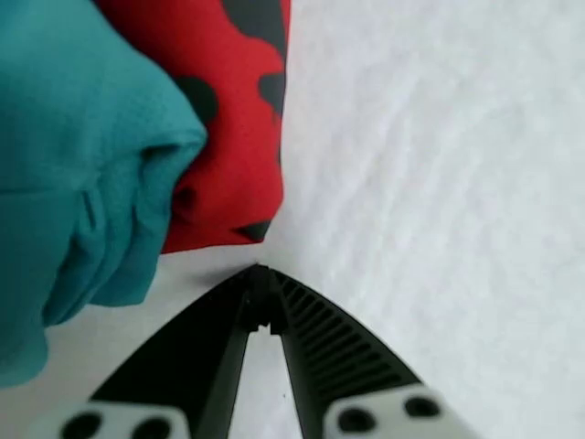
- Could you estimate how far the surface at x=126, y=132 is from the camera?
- 3.1 inches
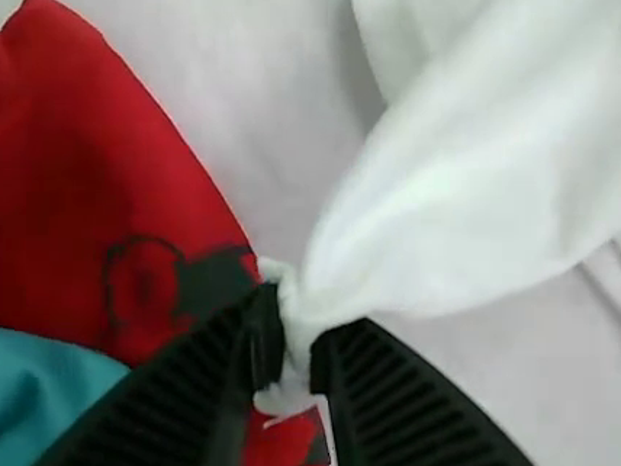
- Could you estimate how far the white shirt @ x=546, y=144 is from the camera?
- 5.7 inches
